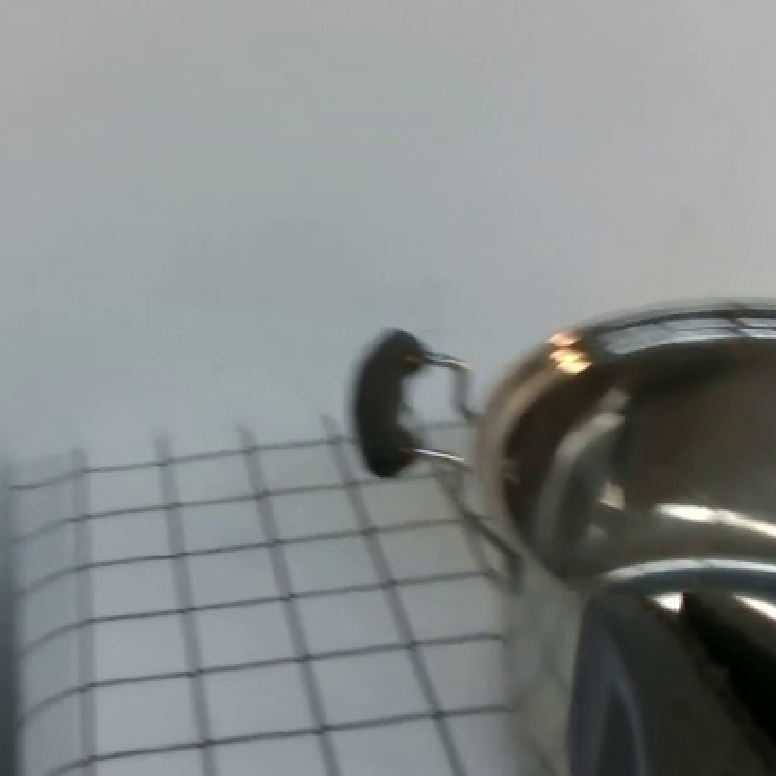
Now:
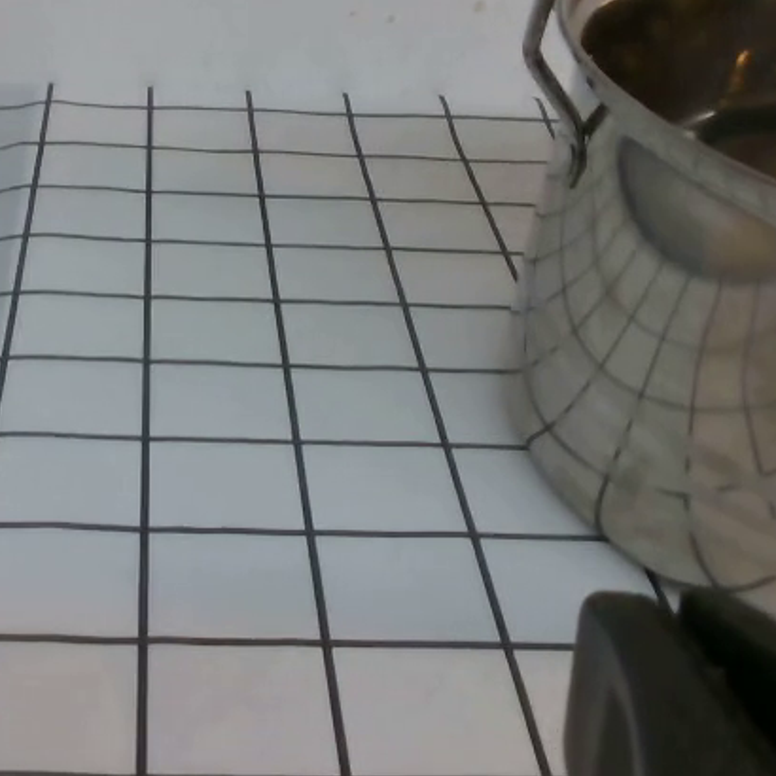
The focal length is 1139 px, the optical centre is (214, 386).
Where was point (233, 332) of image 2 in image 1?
[274, 697]
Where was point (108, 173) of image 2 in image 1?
[143, 541]
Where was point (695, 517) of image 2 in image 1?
out of view
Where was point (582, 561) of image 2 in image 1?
out of view
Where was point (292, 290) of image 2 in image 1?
[317, 644]
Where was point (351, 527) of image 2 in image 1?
out of view
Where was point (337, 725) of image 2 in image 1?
out of view
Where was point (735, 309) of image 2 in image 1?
hidden
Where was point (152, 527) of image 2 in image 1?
out of view
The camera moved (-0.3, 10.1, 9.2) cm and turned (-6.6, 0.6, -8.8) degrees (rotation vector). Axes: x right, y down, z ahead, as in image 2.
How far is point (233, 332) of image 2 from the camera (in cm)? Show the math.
Same point in image 1: (274, 697)
Lens distortion: small
With the camera's turn undone = (274, 697) rotated by (6.6, -0.6, 8.8) degrees = (224, 565)
Parallax in y = 565 - 332 = 233 px
Pixels from centre = 565 - 386 = 179 px
Depth = (focal length * move down - pixels from centre * move ahead) / parallax = (1139 * 10.1 - 179 * 9.2) / 233 = (11503.9 - 1646.8) / 233 = 9857.1 / 233 = 42.3 cm
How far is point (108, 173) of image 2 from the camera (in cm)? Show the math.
Same point in image 1: (143, 541)
Lens distortion: small
With the camera's turn undone = (143, 541) rotated by (6.6, -0.6, 8.8) degrees = (119, 396)
Parallax in y = 396 - 173 = 223 px
Pixels from centre = 396 - 386 = 10 px
Depth = (focal length * move down - pixels from centre * move ahead) / parallax = (1139 * 10.1 - 10 * 9.2) / 223 = (11503.9 - 92) / 223 = 11411.9 / 223 = 51.2 cm
